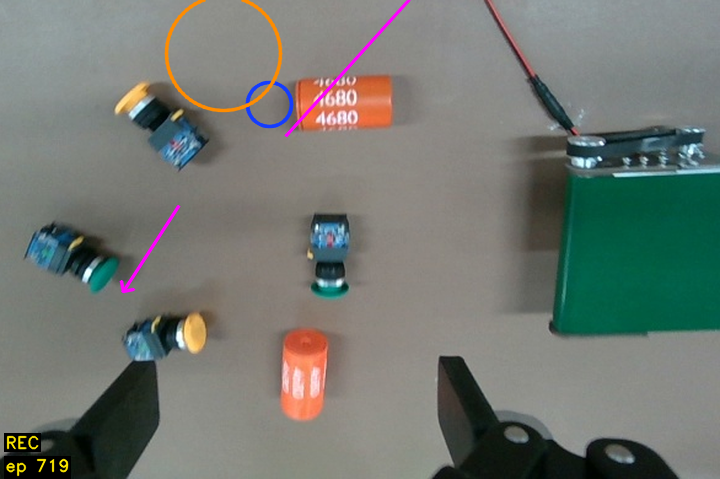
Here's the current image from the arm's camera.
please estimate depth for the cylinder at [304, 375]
47.7 centimetres
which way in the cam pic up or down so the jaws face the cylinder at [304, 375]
down
